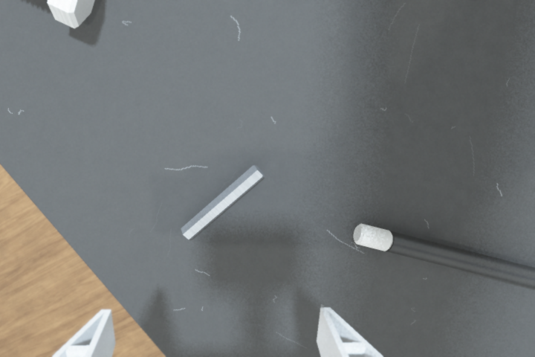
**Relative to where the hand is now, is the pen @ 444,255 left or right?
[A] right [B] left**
A

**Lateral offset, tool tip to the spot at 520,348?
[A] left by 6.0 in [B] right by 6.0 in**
B

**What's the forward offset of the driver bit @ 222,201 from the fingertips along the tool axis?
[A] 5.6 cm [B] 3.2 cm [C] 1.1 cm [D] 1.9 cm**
A

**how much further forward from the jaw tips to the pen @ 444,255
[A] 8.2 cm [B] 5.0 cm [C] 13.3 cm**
B

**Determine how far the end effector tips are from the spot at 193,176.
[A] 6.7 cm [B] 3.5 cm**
A

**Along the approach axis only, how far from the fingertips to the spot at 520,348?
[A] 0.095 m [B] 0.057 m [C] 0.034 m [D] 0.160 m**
B

